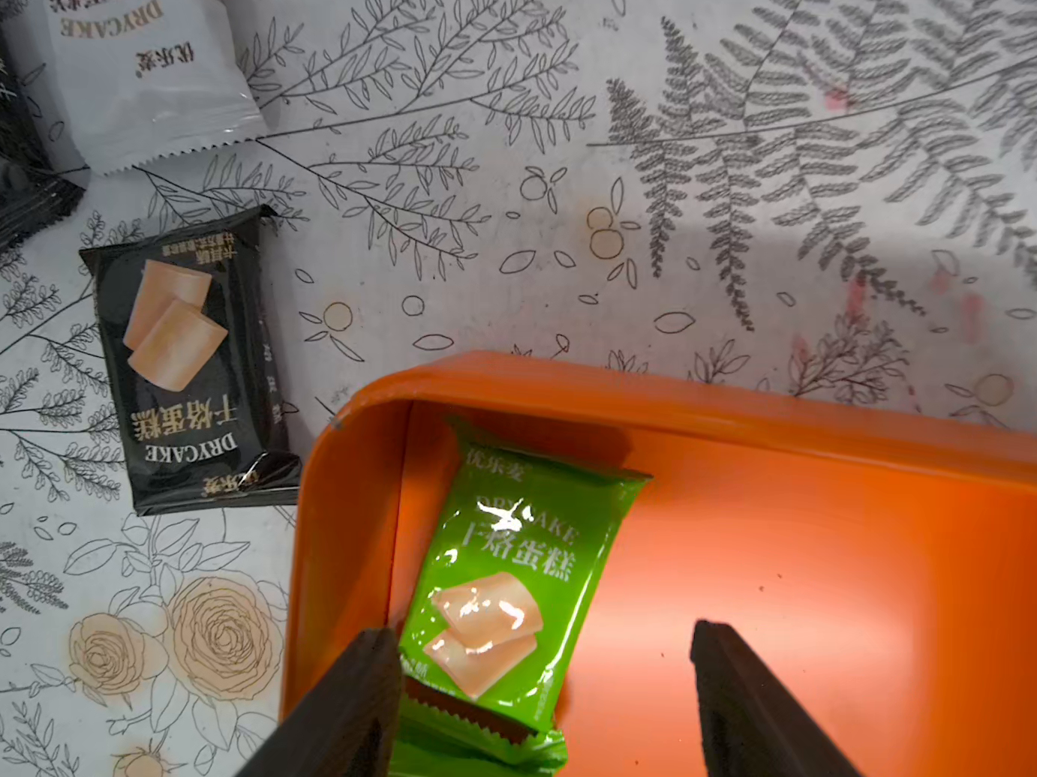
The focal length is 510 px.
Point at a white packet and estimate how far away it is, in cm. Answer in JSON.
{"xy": [154, 87], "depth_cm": 13.2}
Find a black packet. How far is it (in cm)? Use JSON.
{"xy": [205, 430], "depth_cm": 13.8}
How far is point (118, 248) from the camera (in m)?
0.138
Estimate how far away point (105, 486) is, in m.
0.158
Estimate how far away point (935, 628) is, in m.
0.134
